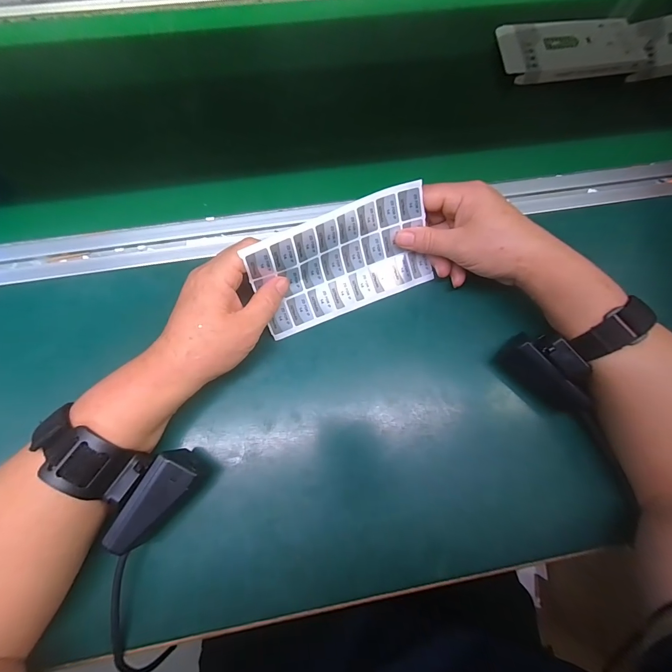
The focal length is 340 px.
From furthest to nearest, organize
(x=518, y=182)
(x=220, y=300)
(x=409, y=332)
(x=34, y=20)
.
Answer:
1. (x=34, y=20)
2. (x=518, y=182)
3. (x=409, y=332)
4. (x=220, y=300)

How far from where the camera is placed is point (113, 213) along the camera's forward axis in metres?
0.349

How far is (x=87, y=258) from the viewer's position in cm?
32.6

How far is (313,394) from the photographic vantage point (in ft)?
0.966

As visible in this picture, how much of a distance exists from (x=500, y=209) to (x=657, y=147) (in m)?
0.262

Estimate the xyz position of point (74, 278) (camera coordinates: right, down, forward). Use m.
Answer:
(-0.240, -0.053, 0.317)

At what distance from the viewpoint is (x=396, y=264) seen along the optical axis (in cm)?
31.7

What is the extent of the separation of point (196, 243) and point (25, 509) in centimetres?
23.5

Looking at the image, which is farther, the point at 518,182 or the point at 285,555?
the point at 518,182

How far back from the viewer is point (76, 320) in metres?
0.306

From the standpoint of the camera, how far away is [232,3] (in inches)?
16.64

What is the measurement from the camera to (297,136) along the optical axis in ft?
1.331

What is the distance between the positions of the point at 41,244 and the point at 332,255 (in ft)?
0.915

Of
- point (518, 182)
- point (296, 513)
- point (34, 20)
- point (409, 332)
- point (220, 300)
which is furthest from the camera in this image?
point (34, 20)

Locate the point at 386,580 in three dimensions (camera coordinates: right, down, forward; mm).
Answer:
(37, 182, 257)

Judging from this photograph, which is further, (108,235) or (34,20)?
(34,20)

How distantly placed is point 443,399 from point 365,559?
13.9 cm

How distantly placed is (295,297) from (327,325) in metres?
0.038

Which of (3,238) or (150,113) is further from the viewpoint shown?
(150,113)

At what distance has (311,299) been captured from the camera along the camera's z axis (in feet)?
0.996

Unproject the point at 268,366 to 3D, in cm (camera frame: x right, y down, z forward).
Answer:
(-5.9, 2.6, 29.8)

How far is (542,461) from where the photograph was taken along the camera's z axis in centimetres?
29.2

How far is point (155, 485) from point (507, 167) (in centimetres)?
43.6
